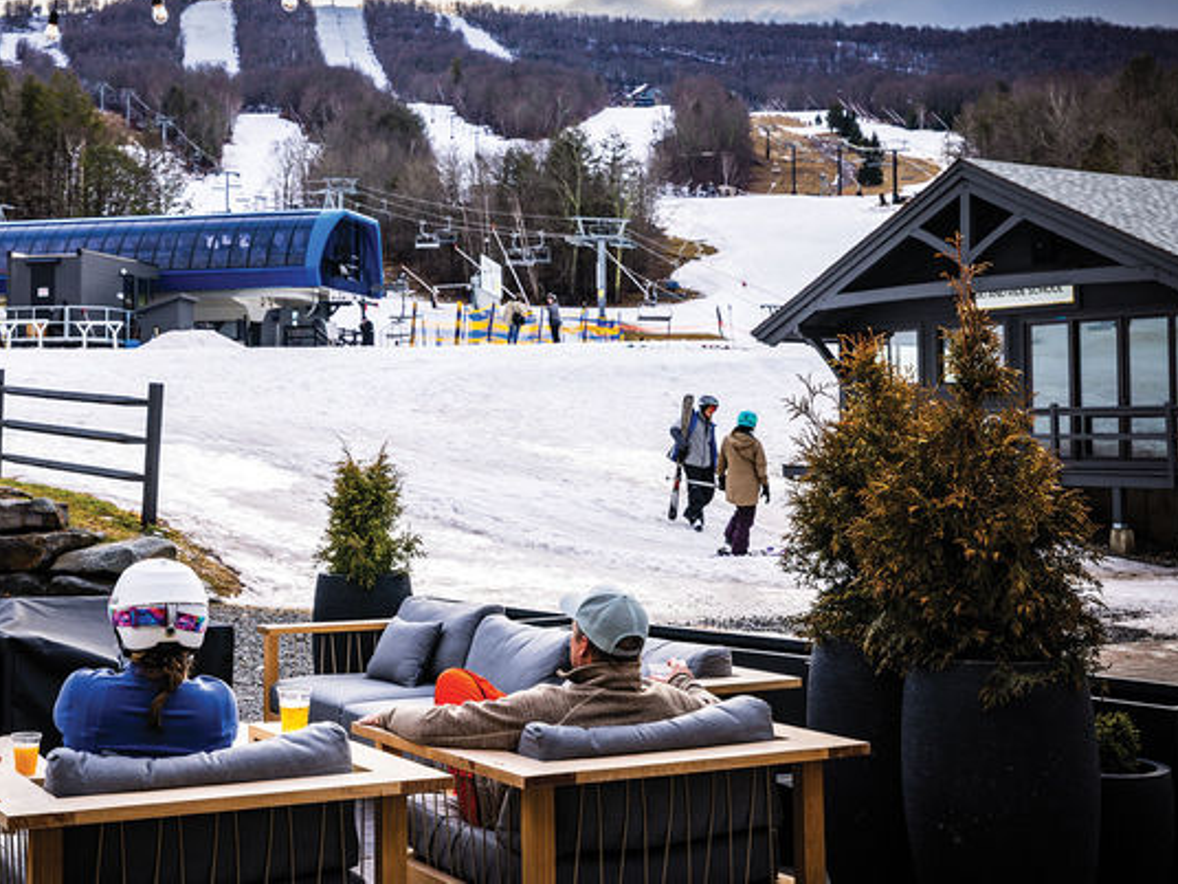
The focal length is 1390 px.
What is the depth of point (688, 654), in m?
5.445
